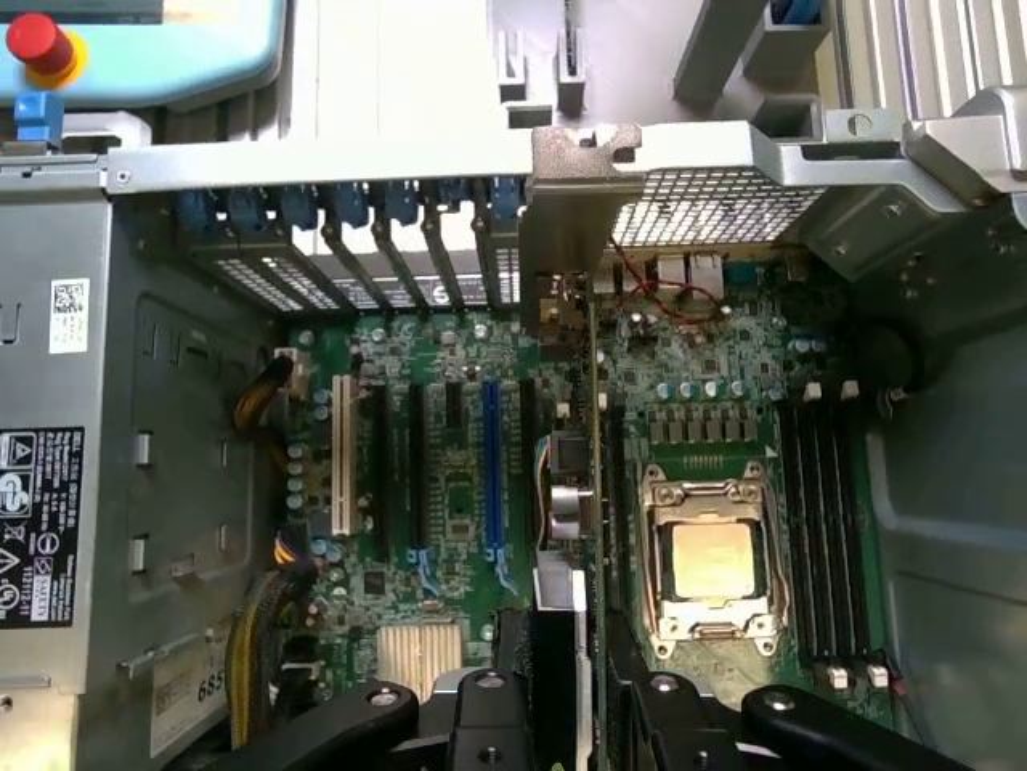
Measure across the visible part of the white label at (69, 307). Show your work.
True size ≈ 2.5 cm
Edges: (68, 353), (70, 280)
Size in pixels = sqrt((70 - 68)^2 + (353 - 280)^2) = 73 px
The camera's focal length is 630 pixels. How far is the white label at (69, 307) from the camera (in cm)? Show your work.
Distance from the camera = focal length * true size / size in pixels = 630 * 2.5 / 73 = 21.6 cm
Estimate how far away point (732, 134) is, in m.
0.21
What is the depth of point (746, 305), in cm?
36.1
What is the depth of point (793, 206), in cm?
28.4
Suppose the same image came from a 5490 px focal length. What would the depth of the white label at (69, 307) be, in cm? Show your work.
Distance from the camera = focal length * true size / size in pixels = 5490 * 2.5 / 73 = 188.0 cm
